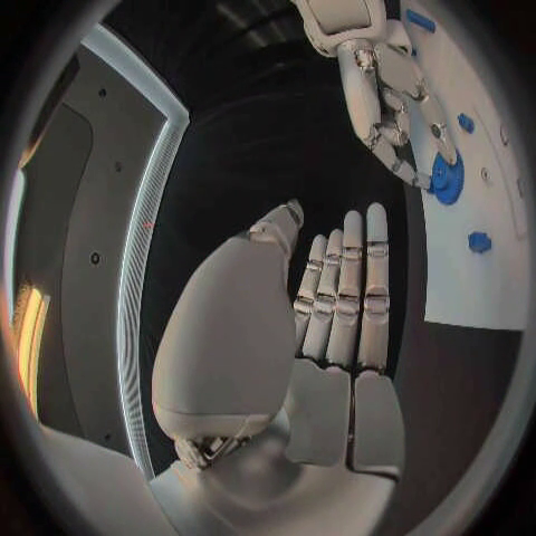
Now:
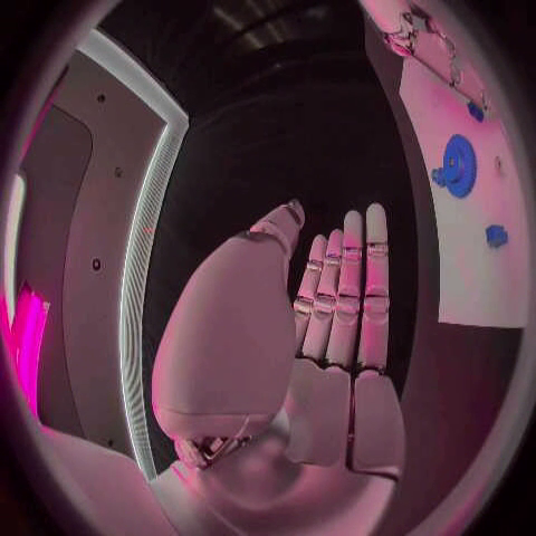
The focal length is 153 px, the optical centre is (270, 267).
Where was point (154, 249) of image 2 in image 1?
[153, 245]
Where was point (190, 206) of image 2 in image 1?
[189, 202]
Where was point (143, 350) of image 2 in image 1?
[141, 348]
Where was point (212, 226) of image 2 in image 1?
[212, 223]
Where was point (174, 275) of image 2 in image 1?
[173, 271]
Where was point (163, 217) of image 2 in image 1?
[162, 213]
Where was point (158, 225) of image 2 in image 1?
[156, 221]
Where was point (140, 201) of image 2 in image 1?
[139, 197]
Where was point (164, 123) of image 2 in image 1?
[165, 118]
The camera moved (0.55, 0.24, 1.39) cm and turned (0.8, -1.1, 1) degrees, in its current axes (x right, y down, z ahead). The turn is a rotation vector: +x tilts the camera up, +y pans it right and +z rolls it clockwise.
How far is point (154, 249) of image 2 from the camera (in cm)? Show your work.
Match in image 1: (153, 245)
Lens distortion: too large to triangulate
Depth ≈ 98.6 cm
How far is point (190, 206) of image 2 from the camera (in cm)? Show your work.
Match in image 1: (189, 202)
Lens distortion: too large to triangulate
Depth ≈ 85.3 cm
